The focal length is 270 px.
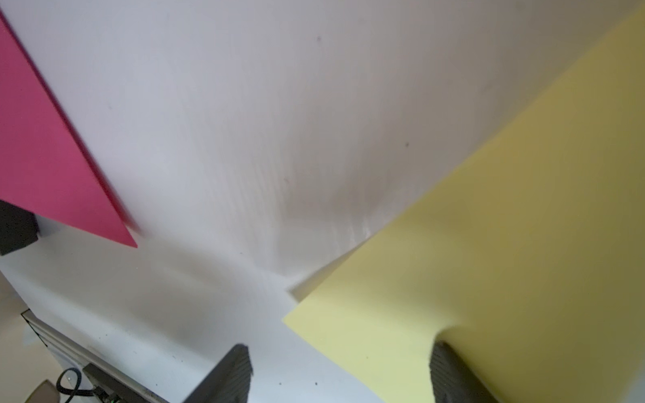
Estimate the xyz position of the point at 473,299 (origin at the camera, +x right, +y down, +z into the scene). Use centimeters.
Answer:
(4.5, 2.7, 7.8)

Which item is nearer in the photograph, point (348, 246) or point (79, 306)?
point (348, 246)

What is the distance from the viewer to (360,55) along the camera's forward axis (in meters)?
0.064

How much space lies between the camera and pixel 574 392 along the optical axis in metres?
0.076

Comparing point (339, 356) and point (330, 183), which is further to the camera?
point (339, 356)

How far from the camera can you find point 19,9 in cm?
11.2

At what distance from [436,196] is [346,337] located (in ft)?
0.233

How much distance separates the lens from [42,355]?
544 mm

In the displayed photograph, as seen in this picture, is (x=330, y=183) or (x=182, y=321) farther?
(x=182, y=321)

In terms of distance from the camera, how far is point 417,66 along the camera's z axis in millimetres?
60

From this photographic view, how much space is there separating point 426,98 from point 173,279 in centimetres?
15.3

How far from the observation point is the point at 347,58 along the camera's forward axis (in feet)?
0.213

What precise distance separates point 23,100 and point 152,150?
3.19 inches

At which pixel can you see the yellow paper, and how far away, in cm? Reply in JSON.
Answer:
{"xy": [531, 221], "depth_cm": 6.3}

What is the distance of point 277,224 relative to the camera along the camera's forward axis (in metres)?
0.100

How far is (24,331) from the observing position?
0.525 metres

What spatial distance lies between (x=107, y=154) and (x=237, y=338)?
10.5cm

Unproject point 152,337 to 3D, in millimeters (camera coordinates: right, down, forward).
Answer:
(-135, 102, 223)
